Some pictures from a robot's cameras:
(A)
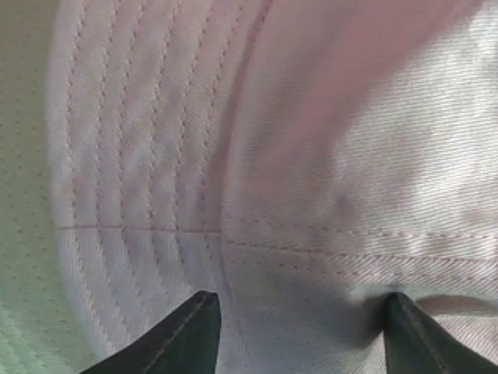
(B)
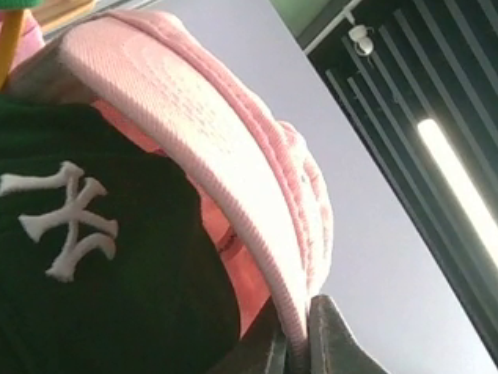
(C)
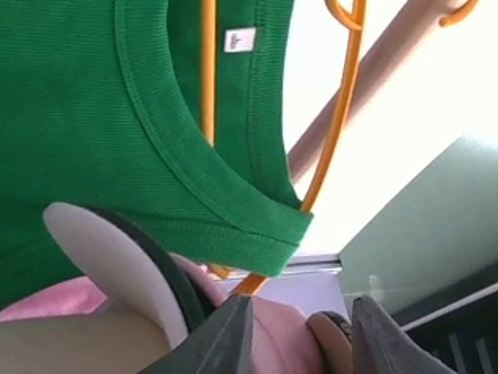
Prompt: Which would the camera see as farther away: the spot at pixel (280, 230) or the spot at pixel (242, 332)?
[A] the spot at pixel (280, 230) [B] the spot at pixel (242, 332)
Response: A

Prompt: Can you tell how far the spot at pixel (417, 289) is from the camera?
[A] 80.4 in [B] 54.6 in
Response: A

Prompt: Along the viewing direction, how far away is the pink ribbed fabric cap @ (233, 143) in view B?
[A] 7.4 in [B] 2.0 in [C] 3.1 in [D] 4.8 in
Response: D

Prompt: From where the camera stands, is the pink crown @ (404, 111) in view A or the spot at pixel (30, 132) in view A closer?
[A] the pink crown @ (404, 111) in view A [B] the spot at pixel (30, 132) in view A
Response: A

